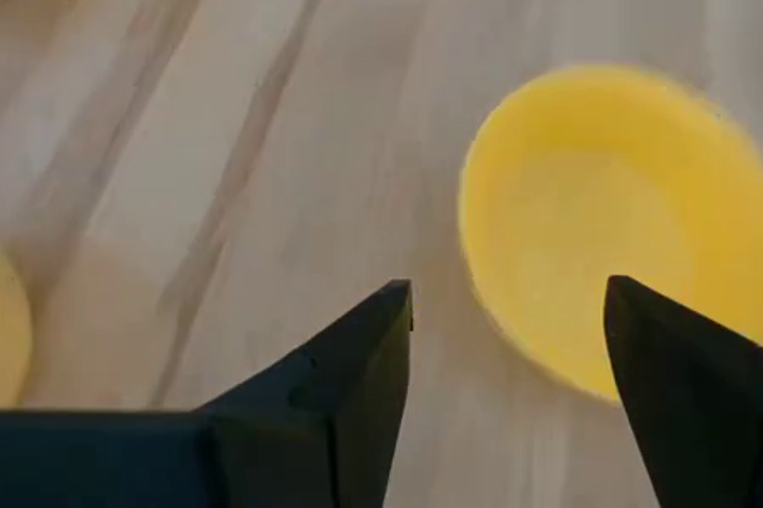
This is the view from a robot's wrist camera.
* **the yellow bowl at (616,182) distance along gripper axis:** 0.13m.
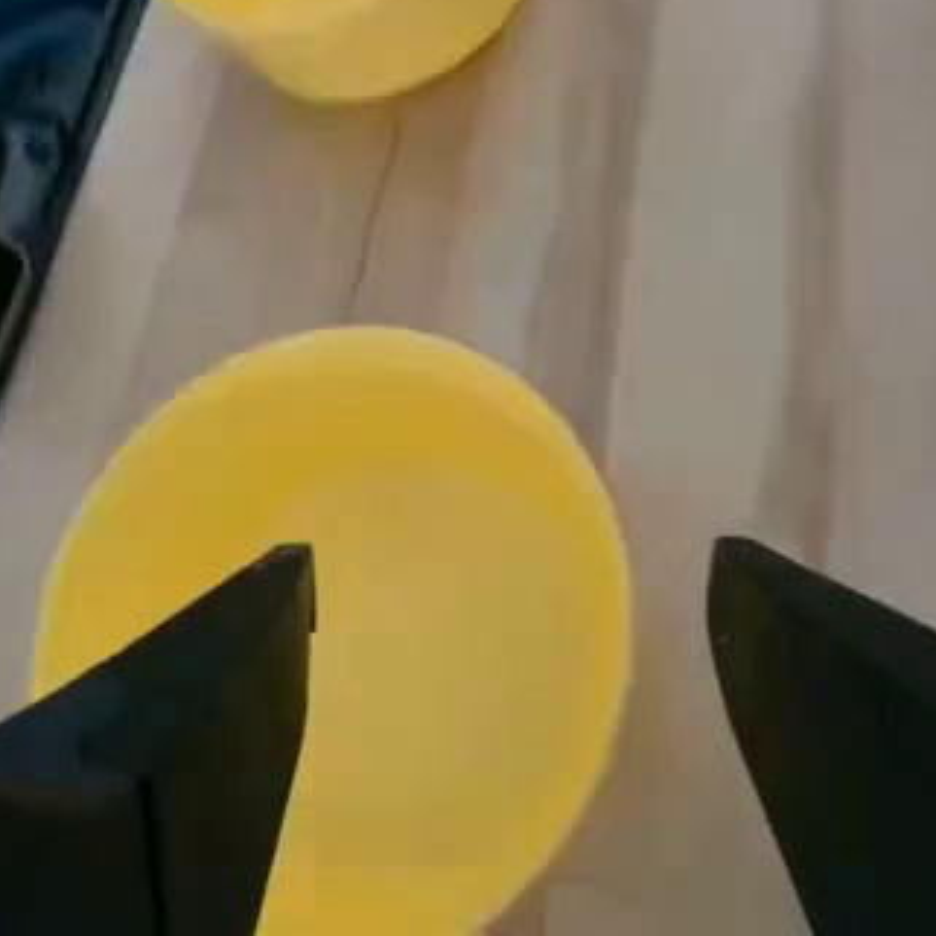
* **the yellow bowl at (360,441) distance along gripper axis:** 0.10m.
